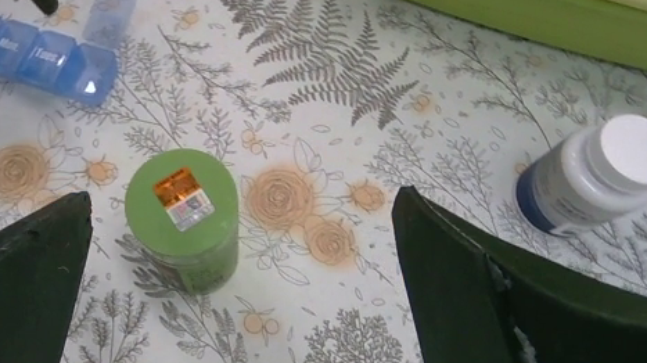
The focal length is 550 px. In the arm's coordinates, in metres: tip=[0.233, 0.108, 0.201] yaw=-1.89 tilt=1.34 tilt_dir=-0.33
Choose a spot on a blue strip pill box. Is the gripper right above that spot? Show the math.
Blue strip pill box: pixel (17, 51)
Going straight down, the gripper lands at: (239, 311)
Gap right in the image ≈ -0.150 m
Gap up in the image ≈ 0.163 m
Image right, in the arm's axes = (cos(yaw), sin(yaw)) = (cos(-1.89), sin(-1.89)) = (-0.314, -0.949)
Image up, in the arm's axes = (-sin(yaw), cos(yaw)) = (0.949, -0.314)
Move = gap right · image right + gap up · image up = -0.150 · (-0.314, -0.949) + 0.163 · (0.949, -0.314) = (0.202, 0.091) m
New position = tip + move = (0.233, 0.108) + (0.202, 0.091) = (0.435, 0.199) m
Distance to move = √(0.202² + 0.091²) = 0.222 m
Lined up (within 0.02 m)? 0.222 ≥ 0.02, so no
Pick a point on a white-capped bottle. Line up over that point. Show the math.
White-capped bottle: pixel (608, 169)
Going straight down, the gripper lands at: (239, 311)
Gap right in the image ≈ 0.184 m
Gap up in the image ≈ 0.056 m
Image right, in the arm's axes = (cos(yaw), sin(yaw)) = (cos(-1.89), sin(-1.89)) = (-0.314, -0.949)
Image up, in the arm's axes = (-sin(yaw), cos(yaw)) = (0.949, -0.314)
Move = gap right · image right + gap up · image up = 0.184 · (-0.314, -0.949) + 0.056 · (0.949, -0.314) = (-0.005, -0.192) m
New position = tip + move = (0.233, 0.108) + (-0.005, -0.192) = (0.228, -0.084) m
Distance to move = √((-0.005)² + (-0.192)²) = 0.192 m
Lined up before the move (within 0.02 m)? 0.192 ≥ 0.02, so no
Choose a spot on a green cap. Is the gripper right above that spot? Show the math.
Green cap: pixel (153, 226)
Going straight down, the gripper lands at: (239, 311)
Gap right in the image ≈ -0.037 m
Gap up in the image ≈ 0.019 m
Image right, in the arm's axes = (cos(yaw), sin(yaw)) = (cos(-1.89), sin(-1.89)) = (-0.314, -0.949)
Image up, in the arm's axes = (-sin(yaw), cos(yaw)) = (0.949, -0.314)
Move = gap right · image right + gap up · image up = -0.037 · (-0.314, -0.949) + 0.019 · (0.949, -0.314) = (0.030, 0.029) m
New position = tip + move = (0.233, 0.108) + (0.030, 0.029) = (0.263, 0.137) m
Distance to move = √(0.030² + 0.029²) = 0.042 m
Lined up (within 0.02 m)? 0.042 ≥ 0.02, so no
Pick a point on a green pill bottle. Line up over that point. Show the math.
Green pill bottle: pixel (180, 204)
Going straight down, the gripper lands at: (239, 311)
Gap right in the image ≈ -0.026 m
Gap up in the image ≈ 0.029 m
Image right, in the arm's axes = (cos(yaw), sin(yaw)) = (cos(-1.89), sin(-1.89)) = (-0.314, -0.949)
Image up, in the arm's axes = (-sin(yaw), cos(yaw)) = (0.949, -0.314)
Move = gap right · image right + gap up · image up = -0.026 · (-0.314, -0.949) + 0.029 · (0.949, -0.314) = (0.036, 0.016) m
New position = tip + move = (0.233, 0.108) + (0.036, 0.016) = (0.269, 0.124) m
Distance to move = √(0.036² + 0.016²) = 0.039 m
Lined up before the move (within 0.02 m)? 0.039 ≥ 0.02, so no
